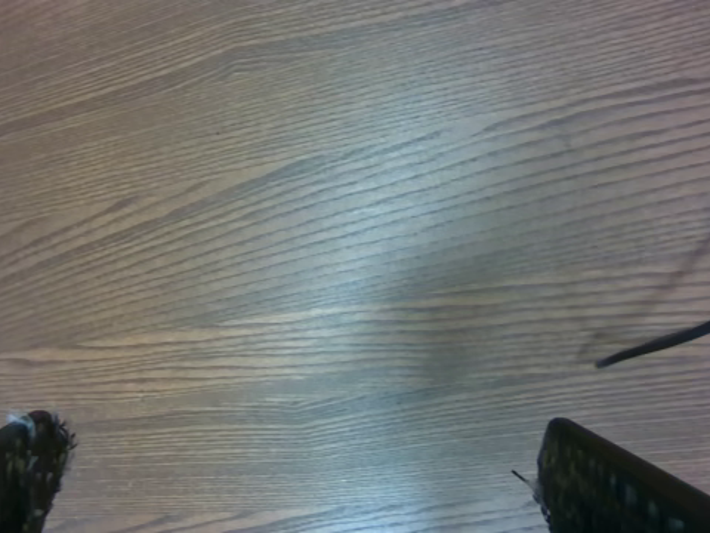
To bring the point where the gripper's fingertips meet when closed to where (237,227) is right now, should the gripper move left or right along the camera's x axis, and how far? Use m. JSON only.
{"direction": "left", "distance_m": 0.088}

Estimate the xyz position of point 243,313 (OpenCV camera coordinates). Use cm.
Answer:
(-9.3, 3.9, 39.3)

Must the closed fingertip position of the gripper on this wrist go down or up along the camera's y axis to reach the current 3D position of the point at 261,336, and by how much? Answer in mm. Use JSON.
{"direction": "down", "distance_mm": 24}

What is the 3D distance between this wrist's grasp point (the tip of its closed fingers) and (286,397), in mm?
310

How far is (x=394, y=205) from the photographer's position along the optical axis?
1.225 feet

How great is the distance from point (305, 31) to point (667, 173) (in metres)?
0.28

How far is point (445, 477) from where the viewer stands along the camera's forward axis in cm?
38.0

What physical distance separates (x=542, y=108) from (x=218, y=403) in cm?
34.3

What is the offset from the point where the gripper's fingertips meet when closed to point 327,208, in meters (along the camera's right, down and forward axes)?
(-0.013, -0.080, 0.285)

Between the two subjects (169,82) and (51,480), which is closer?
(51,480)

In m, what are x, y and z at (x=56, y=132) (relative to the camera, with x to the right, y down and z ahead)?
(-0.268, -0.121, 0.406)

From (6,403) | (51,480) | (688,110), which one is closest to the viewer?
(51,480)

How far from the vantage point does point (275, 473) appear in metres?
0.40

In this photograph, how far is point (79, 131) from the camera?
1.322 feet

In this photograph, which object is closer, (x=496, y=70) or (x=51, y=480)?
(x=51, y=480)

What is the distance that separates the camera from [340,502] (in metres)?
0.39

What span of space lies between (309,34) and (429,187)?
0.503 feet

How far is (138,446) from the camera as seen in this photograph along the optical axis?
16.20 inches

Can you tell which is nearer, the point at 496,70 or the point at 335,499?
the point at 496,70

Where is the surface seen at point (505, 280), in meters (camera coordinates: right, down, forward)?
(0.110, 0.010, 0.367)

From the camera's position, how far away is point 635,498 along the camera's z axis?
0.07 meters

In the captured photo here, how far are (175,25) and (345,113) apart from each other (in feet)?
0.54

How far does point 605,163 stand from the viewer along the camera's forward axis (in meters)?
0.35

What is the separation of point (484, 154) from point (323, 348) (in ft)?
0.63

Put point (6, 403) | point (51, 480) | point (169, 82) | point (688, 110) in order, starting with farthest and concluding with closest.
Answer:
point (6, 403)
point (169, 82)
point (688, 110)
point (51, 480)

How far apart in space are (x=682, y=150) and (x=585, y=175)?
0.06 m

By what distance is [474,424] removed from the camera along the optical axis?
37.5 centimetres
